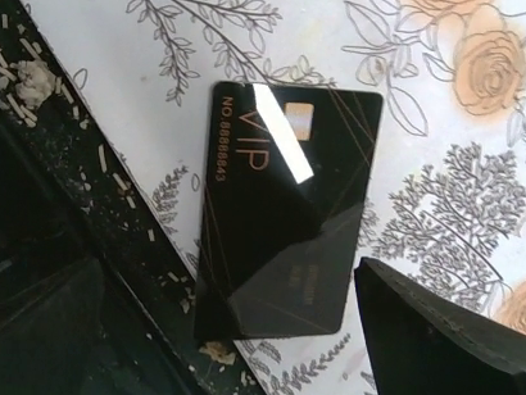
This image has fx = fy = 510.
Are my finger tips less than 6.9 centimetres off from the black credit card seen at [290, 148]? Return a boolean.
true
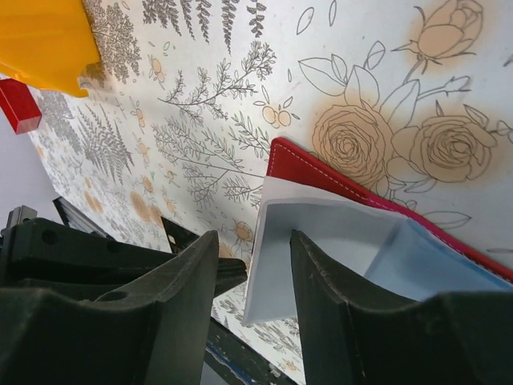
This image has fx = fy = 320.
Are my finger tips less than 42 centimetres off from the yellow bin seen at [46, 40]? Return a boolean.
true
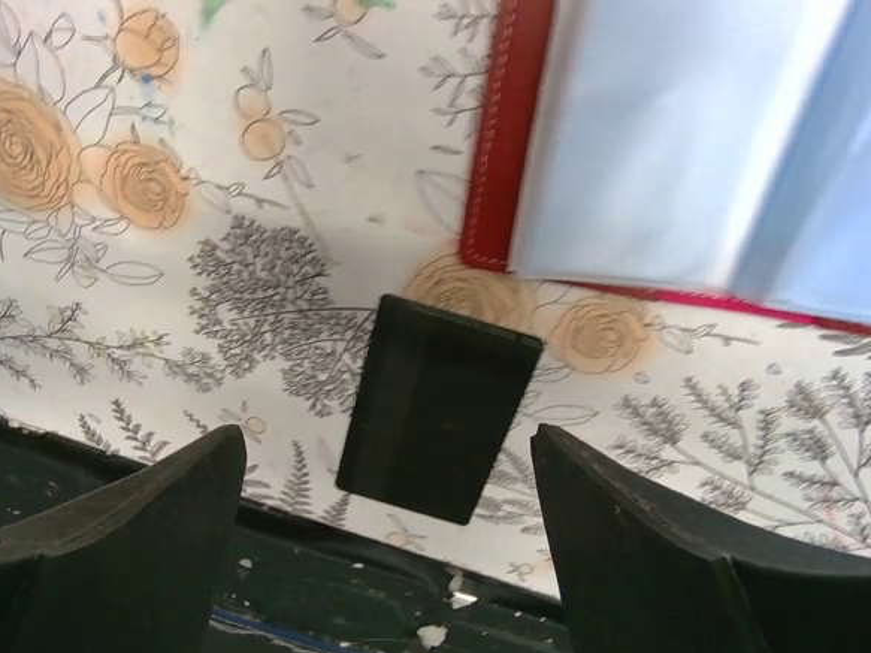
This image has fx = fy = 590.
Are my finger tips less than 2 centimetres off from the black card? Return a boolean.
false
